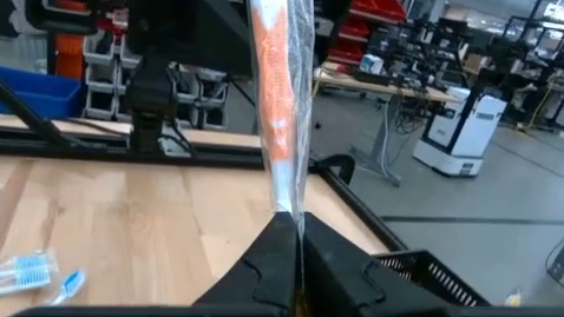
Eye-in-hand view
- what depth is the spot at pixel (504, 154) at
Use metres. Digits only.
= 4.91
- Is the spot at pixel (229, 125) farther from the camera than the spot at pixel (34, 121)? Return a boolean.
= true
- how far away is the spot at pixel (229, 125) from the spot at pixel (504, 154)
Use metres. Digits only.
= 3.65
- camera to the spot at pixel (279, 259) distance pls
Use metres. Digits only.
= 0.07
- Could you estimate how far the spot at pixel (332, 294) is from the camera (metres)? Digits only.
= 0.07
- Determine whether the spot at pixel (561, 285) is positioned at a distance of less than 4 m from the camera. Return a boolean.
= true
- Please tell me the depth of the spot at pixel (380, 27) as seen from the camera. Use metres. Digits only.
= 4.75
